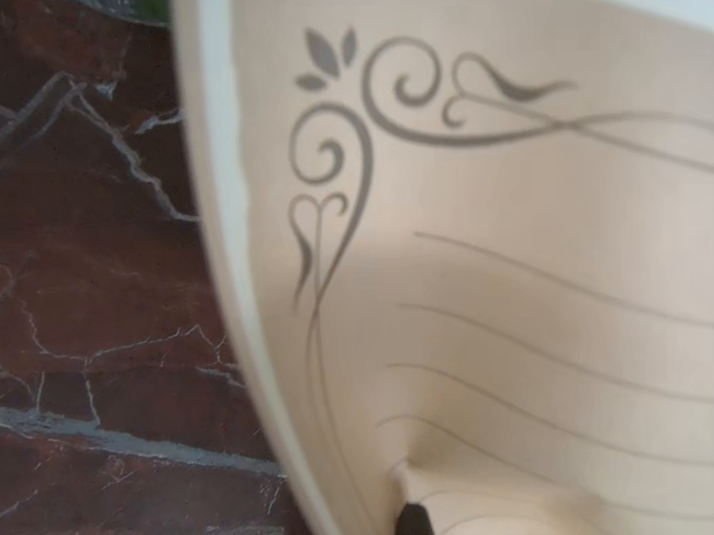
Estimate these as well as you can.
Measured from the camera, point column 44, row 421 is 7.6 inches away.
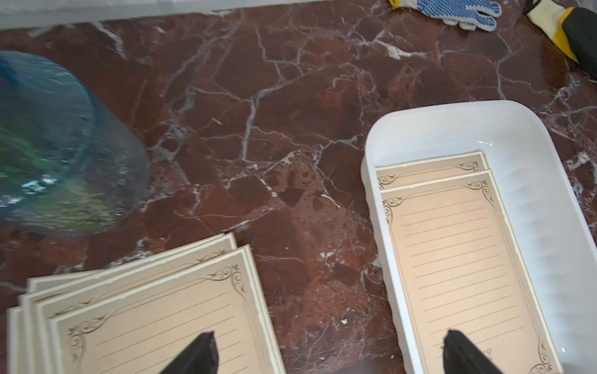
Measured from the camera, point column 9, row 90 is 7.7 inches away.
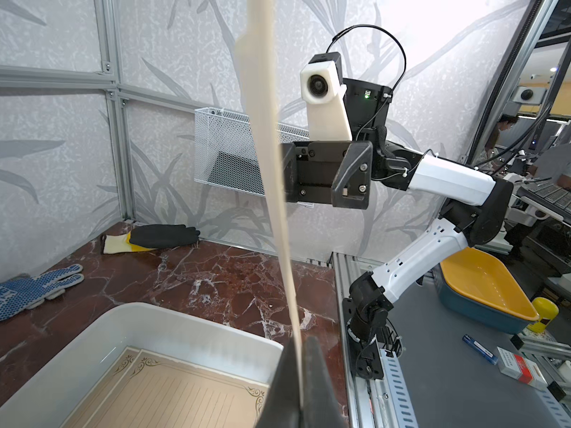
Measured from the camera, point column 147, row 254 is 27.7 inches away.
